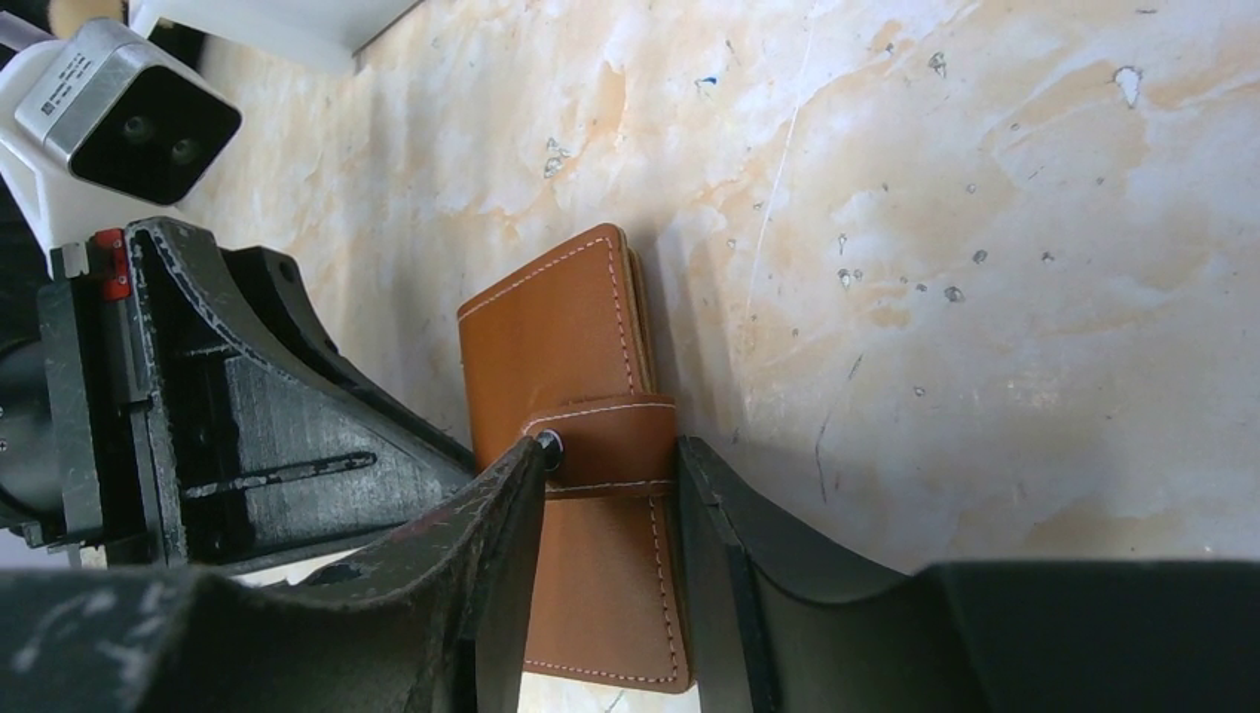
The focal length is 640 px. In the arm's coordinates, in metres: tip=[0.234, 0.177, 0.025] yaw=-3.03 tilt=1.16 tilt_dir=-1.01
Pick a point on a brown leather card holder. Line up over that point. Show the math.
Brown leather card holder: pixel (553, 333)
Spot straight below the gripper: (613, 449)
Gap right in the picture ≈ -0.020 m
Gap up in the picture ≈ 0.028 m
Picture right, in the arm's axes = (cos(yaw), sin(yaw)) = (cos(-3.03), sin(-3.03)) = (-0.994, -0.111)
Picture up, in the arm's axes = (-sin(yaw), cos(yaw)) = (0.111, -0.994)
Move = gap right × picture right + gap up × picture up = -0.020 × (-0.994, -0.111) + 0.028 × (0.111, -0.994) = (0.023, -0.026) m
Goal = tip + move = (0.234, 0.177) + (0.023, -0.026) = (0.257, 0.151) m
Distance to move = √(0.023² + (-0.026)²) = 0.035 m
Lined up to begin with (within 0.02 m)? 0.035 ≥ 0.02, so no
